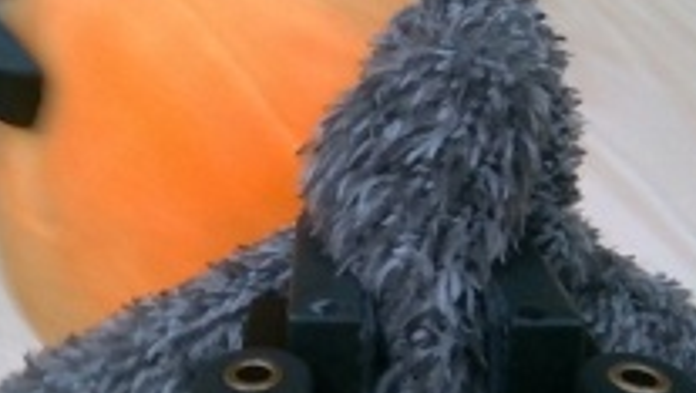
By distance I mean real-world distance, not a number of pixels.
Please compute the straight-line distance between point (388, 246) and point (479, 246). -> ~1.0 centimeters
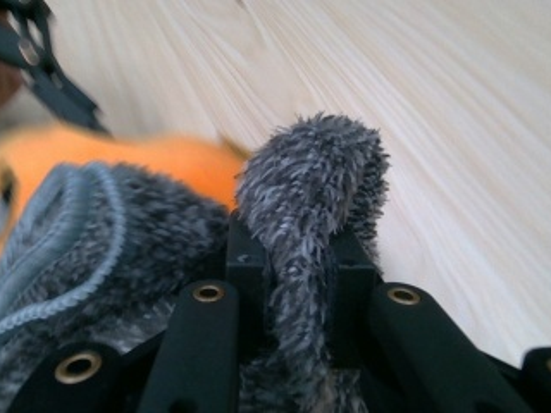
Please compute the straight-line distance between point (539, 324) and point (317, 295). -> ~16.6 centimeters
